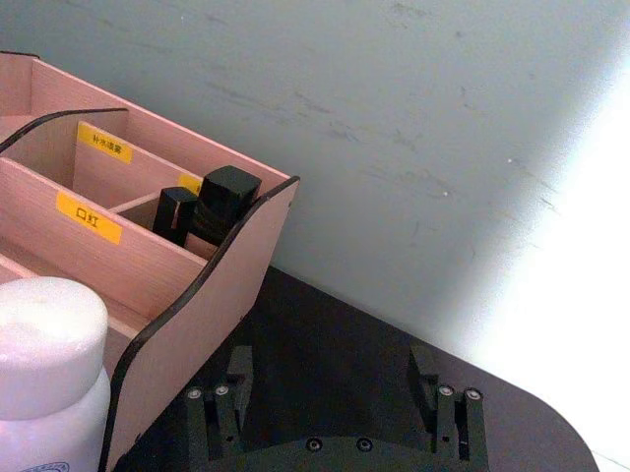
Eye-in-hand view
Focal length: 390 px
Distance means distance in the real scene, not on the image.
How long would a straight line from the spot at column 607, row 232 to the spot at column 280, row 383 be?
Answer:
324 millimetres.
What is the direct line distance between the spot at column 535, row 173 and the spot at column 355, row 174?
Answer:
167 millimetres.
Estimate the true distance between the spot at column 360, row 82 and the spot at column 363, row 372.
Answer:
270 millimetres.
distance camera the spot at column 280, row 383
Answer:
306 millimetres.
